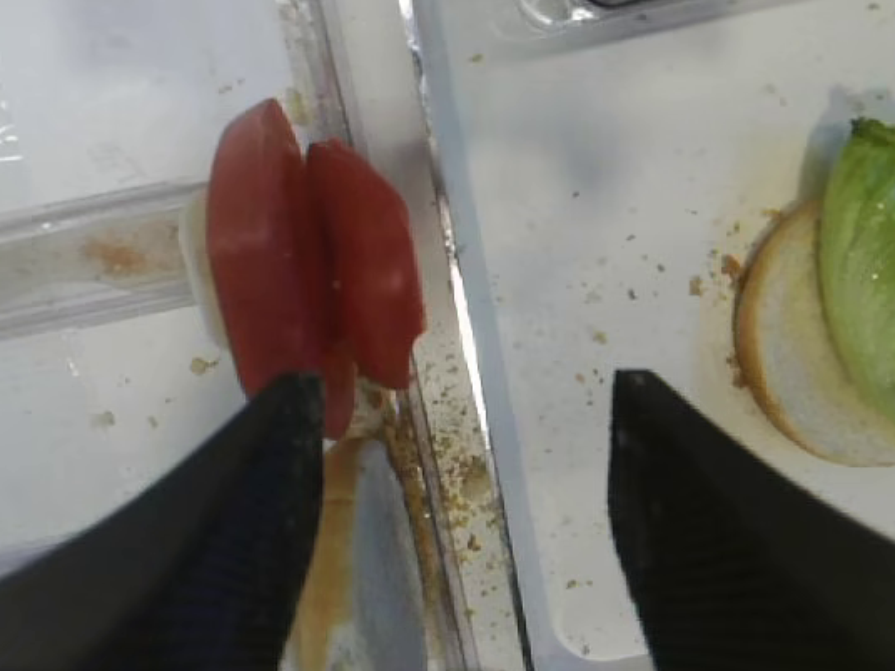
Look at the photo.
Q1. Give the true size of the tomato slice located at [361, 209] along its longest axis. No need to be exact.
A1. 6 cm.

